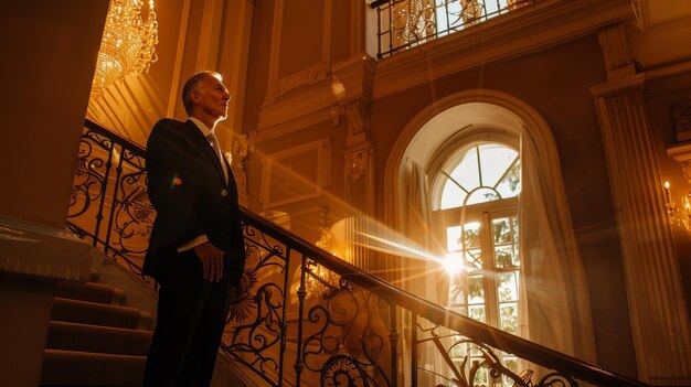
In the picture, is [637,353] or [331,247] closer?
[637,353]

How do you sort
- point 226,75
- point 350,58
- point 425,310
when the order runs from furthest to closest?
point 226,75 > point 350,58 > point 425,310

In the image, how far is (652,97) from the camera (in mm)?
4402

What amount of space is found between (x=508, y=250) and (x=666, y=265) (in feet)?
5.18

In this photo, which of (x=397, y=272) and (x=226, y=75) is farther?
(x=226, y=75)

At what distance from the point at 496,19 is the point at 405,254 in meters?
2.53

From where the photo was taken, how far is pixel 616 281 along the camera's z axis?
416cm

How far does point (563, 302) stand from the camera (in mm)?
4215

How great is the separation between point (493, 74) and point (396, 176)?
1.41 meters

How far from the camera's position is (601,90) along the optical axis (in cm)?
454

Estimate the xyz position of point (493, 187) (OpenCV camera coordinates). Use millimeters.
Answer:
(1565, -58, 5637)

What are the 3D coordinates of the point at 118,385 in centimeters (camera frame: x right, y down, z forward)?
(-98, 83, 231)

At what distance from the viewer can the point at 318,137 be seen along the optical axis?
6.39 metres

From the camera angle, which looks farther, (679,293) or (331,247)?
(331,247)

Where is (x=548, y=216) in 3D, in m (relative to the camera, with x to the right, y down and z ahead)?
(1.72, 0.20, 4.55)

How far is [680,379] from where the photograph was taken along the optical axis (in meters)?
3.60

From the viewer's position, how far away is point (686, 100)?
419 centimetres

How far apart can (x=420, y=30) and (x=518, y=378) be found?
4930mm

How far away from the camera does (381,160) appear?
582cm

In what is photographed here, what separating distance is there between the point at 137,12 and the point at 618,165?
4496mm

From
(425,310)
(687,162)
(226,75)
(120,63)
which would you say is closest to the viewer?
(425,310)

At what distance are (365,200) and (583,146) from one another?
85.6 inches

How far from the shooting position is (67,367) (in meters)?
2.19
